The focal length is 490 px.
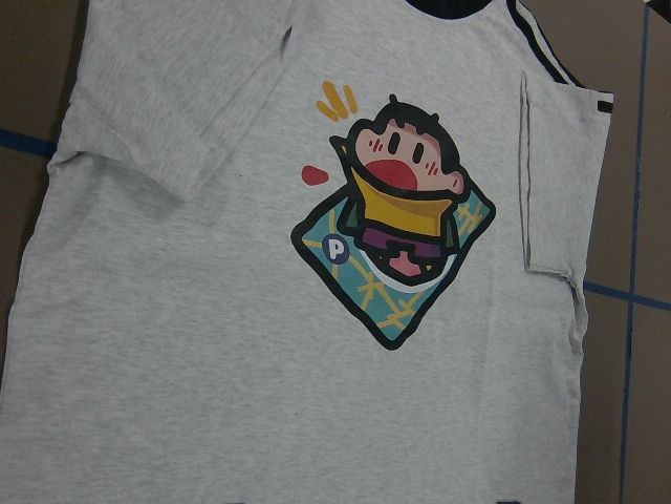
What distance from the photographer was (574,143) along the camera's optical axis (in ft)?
1.812

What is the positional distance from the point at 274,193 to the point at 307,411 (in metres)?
0.164

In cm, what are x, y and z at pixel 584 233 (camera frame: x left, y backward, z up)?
(-28.2, -55.3, 2.4)

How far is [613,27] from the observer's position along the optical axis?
0.613m

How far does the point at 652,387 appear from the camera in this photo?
613 mm

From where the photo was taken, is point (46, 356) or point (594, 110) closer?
point (46, 356)

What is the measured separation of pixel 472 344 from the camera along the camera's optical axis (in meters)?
0.456

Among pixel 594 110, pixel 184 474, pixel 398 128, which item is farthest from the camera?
pixel 594 110

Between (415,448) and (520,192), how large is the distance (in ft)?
0.899

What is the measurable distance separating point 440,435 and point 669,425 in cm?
40.0

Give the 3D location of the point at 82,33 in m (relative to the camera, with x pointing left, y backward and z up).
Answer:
(0.158, -0.303, 0.138)

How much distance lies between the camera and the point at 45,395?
0.282 meters

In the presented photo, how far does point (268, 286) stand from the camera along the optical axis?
0.354 metres

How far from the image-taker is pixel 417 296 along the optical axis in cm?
42.5

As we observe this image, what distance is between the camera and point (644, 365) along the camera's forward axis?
60.6 cm

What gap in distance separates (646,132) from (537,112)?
8.88 inches

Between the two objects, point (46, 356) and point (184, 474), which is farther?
point (184, 474)

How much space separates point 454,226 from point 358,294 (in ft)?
0.408

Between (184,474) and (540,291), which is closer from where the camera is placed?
(184,474)

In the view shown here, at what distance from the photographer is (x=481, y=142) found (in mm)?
479

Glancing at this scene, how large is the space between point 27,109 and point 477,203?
0.369 meters

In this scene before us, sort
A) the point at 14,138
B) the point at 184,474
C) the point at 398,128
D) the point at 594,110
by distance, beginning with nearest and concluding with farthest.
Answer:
the point at 14,138 → the point at 184,474 → the point at 398,128 → the point at 594,110

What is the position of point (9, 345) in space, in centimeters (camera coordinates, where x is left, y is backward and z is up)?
(18.4, -27.5, -5.1)
